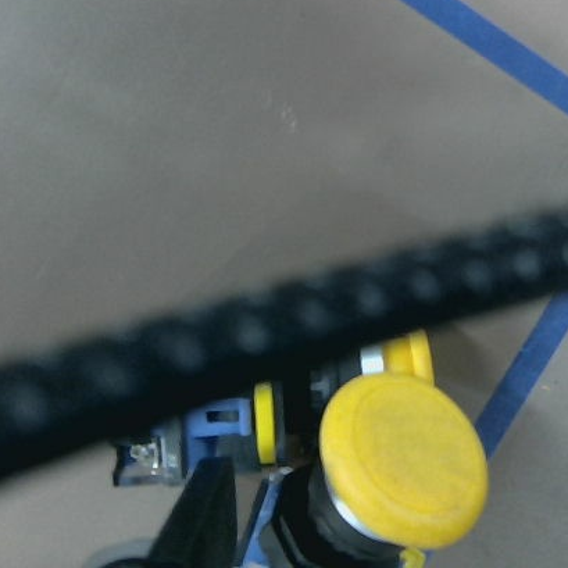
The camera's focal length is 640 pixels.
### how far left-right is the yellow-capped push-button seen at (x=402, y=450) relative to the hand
left by 0.7 cm

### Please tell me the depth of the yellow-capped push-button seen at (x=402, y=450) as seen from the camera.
13.3 cm

